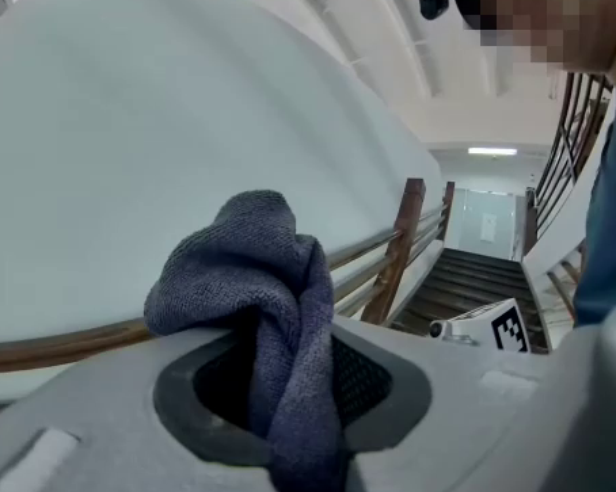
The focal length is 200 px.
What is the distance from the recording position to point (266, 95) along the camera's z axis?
0.548 m

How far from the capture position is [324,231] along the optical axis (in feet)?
3.008

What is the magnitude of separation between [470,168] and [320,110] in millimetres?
5862

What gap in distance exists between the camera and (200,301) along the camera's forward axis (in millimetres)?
80

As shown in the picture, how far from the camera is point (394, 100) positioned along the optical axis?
4.276 meters

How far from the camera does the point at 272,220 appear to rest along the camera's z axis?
0.301ft

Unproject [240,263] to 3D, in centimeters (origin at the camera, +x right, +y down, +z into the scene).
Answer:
(-3.0, 0.8, 9.0)

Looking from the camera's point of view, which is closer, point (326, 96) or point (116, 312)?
point (116, 312)

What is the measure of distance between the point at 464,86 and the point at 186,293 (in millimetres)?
6229

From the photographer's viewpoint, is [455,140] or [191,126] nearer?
[191,126]

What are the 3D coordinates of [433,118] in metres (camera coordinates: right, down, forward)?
(3.172, -3.043, 4.046)

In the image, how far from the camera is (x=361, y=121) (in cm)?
96.8

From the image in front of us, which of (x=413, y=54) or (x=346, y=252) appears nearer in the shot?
(x=346, y=252)

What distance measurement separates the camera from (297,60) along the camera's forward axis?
0.591m

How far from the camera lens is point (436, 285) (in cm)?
197.4

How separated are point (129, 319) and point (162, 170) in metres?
0.394

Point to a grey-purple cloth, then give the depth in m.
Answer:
[253, 271], 0.090 m

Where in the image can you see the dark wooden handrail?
[50,347]

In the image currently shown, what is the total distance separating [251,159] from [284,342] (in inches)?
23.77
